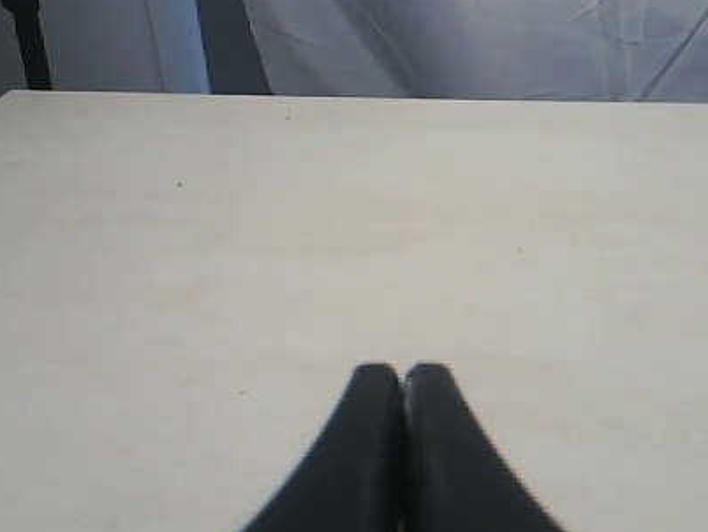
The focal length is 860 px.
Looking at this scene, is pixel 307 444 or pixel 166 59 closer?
pixel 307 444

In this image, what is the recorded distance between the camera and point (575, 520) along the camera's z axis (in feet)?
1.081

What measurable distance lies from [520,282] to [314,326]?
0.365 ft

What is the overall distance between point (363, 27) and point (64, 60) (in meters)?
0.311

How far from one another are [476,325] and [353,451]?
13.36 inches

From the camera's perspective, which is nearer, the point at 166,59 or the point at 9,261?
the point at 9,261

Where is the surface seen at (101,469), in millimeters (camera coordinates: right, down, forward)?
(-101, 81, 364)

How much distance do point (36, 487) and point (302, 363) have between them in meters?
0.120

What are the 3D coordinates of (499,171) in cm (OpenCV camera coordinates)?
(9.5, -6.1, 55.8)

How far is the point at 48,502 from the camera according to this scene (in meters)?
0.352

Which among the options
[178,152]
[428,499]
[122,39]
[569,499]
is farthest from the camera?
[122,39]

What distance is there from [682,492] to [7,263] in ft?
1.201

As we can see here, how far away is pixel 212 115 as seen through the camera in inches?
25.75

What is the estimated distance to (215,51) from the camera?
0.867m

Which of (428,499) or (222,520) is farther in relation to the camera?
(222,520)

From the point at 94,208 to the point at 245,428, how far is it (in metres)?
0.228

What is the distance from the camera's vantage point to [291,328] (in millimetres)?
432

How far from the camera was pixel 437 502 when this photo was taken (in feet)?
0.274

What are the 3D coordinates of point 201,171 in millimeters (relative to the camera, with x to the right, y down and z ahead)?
(-101, -63, 577)

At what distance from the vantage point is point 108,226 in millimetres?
525

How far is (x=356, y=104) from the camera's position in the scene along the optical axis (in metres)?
0.660

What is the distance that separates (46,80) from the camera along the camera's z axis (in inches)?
30.76

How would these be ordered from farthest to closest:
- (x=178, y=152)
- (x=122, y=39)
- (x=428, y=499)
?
(x=122, y=39) > (x=178, y=152) > (x=428, y=499)
